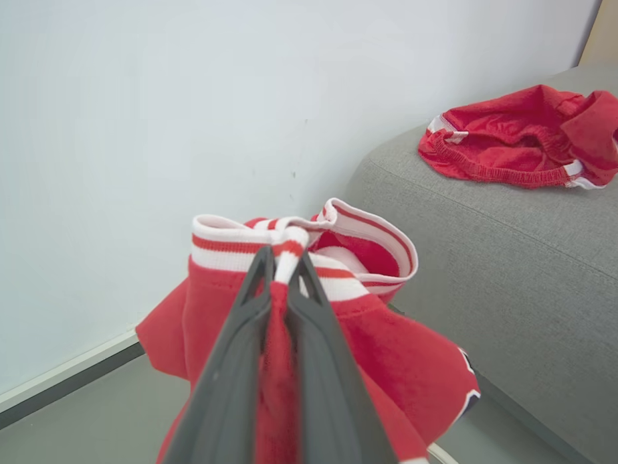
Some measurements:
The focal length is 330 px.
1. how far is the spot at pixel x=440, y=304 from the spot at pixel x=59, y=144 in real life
559 millimeters
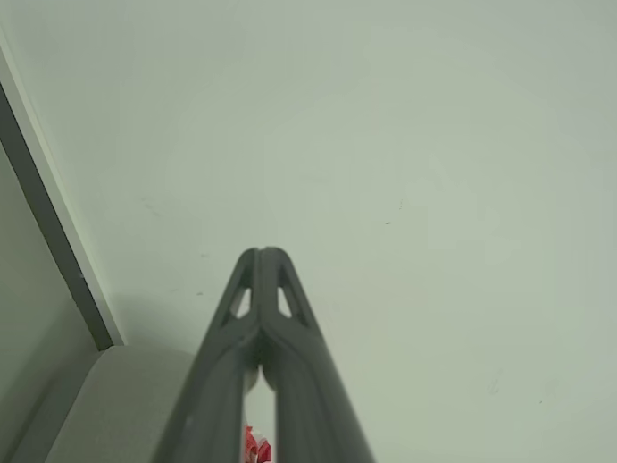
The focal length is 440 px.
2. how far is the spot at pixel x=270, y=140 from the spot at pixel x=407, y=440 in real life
758 millimeters
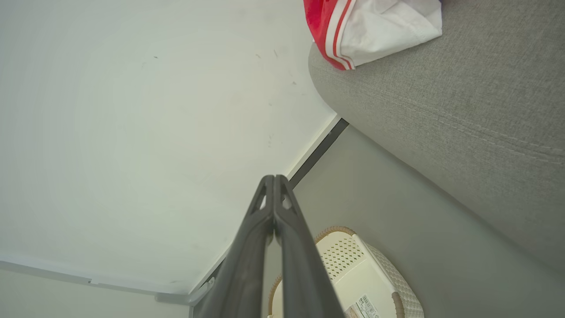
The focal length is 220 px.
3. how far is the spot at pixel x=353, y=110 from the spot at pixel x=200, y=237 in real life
806 millimeters
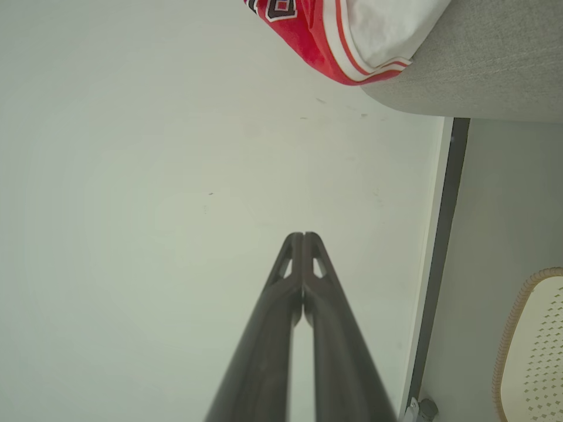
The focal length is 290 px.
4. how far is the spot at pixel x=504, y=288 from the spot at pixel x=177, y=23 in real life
822 millimeters
